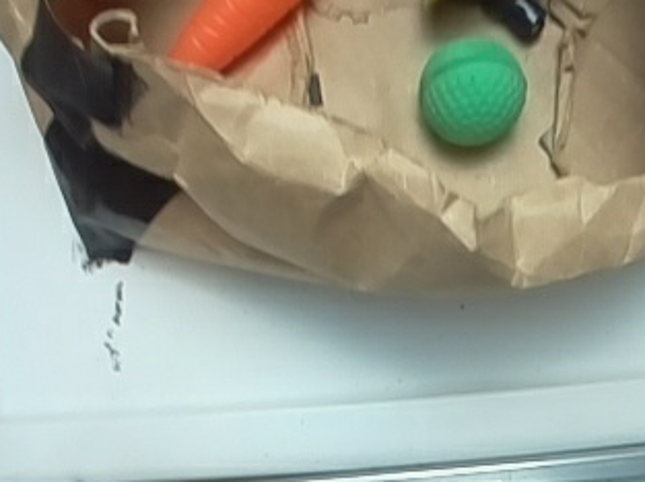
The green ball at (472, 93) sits 24.8 centimetres from the camera.
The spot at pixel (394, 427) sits 25.9 centimetres from the camera.
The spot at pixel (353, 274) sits 18.7 centimetres from the camera.
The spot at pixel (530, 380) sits 25.9 centimetres from the camera.
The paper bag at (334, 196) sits 17.0 centimetres from the camera.
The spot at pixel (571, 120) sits 27.6 centimetres from the camera.
